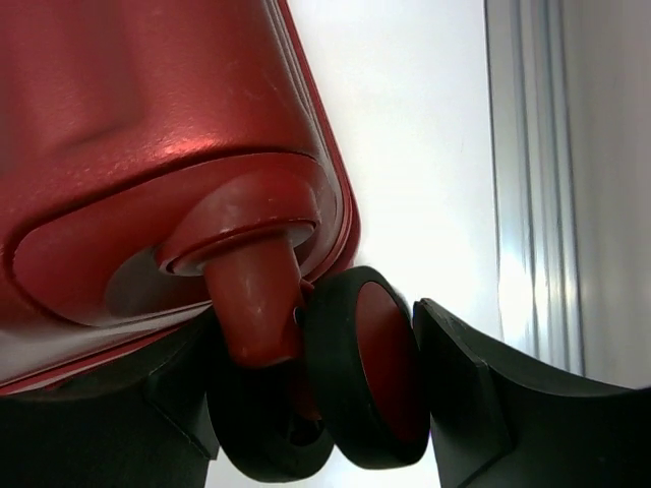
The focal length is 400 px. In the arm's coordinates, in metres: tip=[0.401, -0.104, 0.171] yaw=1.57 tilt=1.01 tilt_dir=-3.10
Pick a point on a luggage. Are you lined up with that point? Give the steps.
Luggage: at (123, 122)
Where the gripper would land if lowered vertically: (325, 307)
Error right in the picture ~ -0.051 m
Error up in the picture ~ 0.050 m
Picture right, in the arm's axes = (cos(yaw), sin(yaw)) = (cos(1.57), sin(1.57)) = (0.001, 1.000)
Picture up, in the arm's axes = (-sin(yaw), cos(yaw)) = (-1.000, 0.001)
Move = error right * picture right + error up * picture up = -0.051 * (0.001, 1.000) + 0.050 * (-1.000, 0.001) = (-0.050, -0.051) m
New position = tip + move = (0.401, -0.104) + (-0.050, -0.051) = (0.351, -0.155) m
Length of the move = sqrt((-0.050)**2 + (-0.051)**2) = 0.071 m
Lined up (within 0.02 m)? 0.071 >= 0.02, so no
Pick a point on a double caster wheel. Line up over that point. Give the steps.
Double caster wheel: at (366, 377)
Where the gripper would land if lowered vertically: (325, 307)
Error right in the picture ~ 0.014 m
Error up in the picture ~ -0.019 m
Picture right, in the arm's axes = (cos(yaw), sin(yaw)) = (cos(1.57), sin(1.57)) = (0.001, 1.000)
Picture up, in the arm's axes = (-sin(yaw), cos(yaw)) = (-1.000, 0.001)
Move = error right * picture right + error up * picture up = 0.014 * (0.001, 1.000) + (-0.019) * (-1.000, 0.001) = (0.019, 0.014) m
New position = tip + move = (0.401, -0.104) + (0.019, 0.014) = (0.420, -0.090) m
Length of the move = sqrt(0.019**2 + 0.014**2) = 0.024 m
Lined up before moving (within 0.02 m)? 0.024 >= 0.02, so no
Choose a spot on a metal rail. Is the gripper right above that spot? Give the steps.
Metal rail: at (529, 203)
Where the gripper would land if lowered vertically: (325, 307)
Error right in the picture ~ 0.160 m
Error up in the picture ~ 0.089 m
Picture right, in the arm's axes = (cos(yaw), sin(yaw)) = (cos(1.57), sin(1.57)) = (0.001, 1.000)
Picture up, in the arm's axes = (-sin(yaw), cos(yaw)) = (-1.000, 0.001)
Move = error right * picture right + error up * picture up = 0.160 * (0.001, 1.000) + 0.089 * (-1.000, 0.001) = (-0.089, 0.160) m
New position = tip + move = (0.401, -0.104) + (-0.089, 0.160) = (0.312, 0.056) m
Length of the move = sqrt((-0.089)**2 + 0.160**2) = 0.183 m
Lined up (within 0.02 m)? 0.183 >= 0.02, so no
